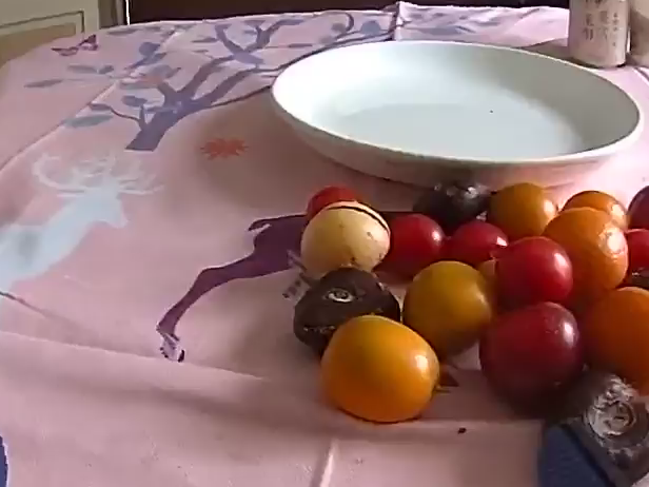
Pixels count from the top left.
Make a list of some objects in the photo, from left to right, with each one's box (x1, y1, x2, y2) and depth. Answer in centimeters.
1. white plate: [272, 41, 642, 184]; 46.6 cm
2. orange fruit: [321, 315, 440, 423]; 21.2 cm
3. red tomato: [384, 213, 447, 279]; 28.9 cm
4. orange fruit: [402, 260, 494, 358]; 23.7 cm
5. red tomato: [442, 219, 509, 268]; 28.5 cm
6. red tomato: [478, 301, 583, 409]; 20.9 cm
7. orange fruit: [488, 182, 559, 241]; 29.2 cm
8. red tomato: [495, 236, 573, 309]; 23.1 cm
9. orange fruit: [546, 204, 629, 310]; 24.3 cm

